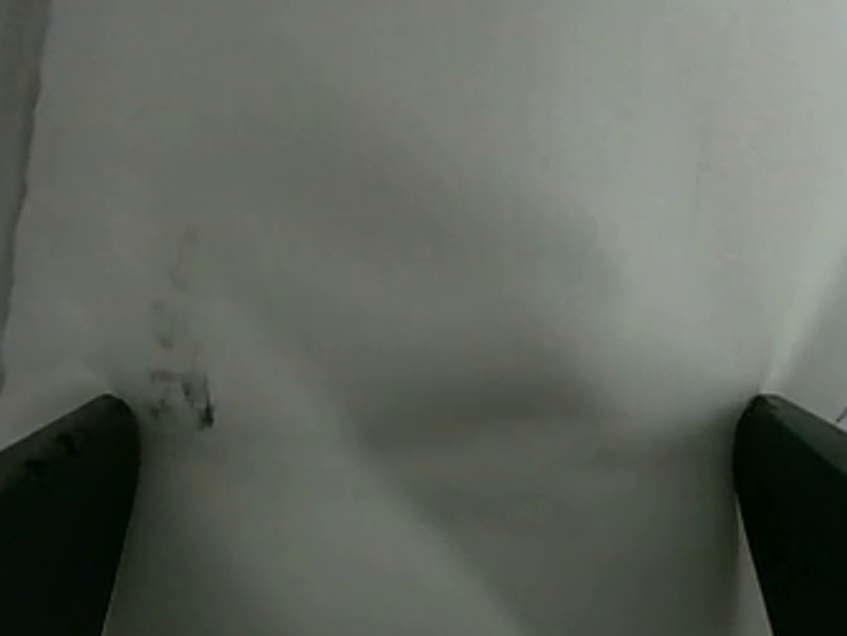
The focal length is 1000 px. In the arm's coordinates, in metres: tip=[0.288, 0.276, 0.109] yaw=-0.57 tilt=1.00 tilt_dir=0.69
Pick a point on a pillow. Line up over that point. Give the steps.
Pillow: at (460, 107)
Spot straight below the gripper: (432, 419)
Error right in the image: about 0.000 m
Error up in the image: about 0.045 m
Image right, in the arm's axes = (cos(yaw), sin(yaw)) = (cos(-0.57), sin(-0.57)) = (0.842, -0.540)
Image up, in the arm's axes = (-sin(yaw), cos(yaw)) = (0.540, 0.842)
Move = error right * image right + error up * image up = 0.000 * (0.842, -0.540) + 0.045 * (0.540, 0.842) = (0.024, 0.038) m
Goal = tip + move = (0.288, 0.276) + (0.024, 0.038) = (0.312, 0.314) m
Length of the move = sqrt(0.024^2 + 0.038^2) = 0.045 m
Lined up already (within 0.02 m)? 0.045 >= 0.02, so no
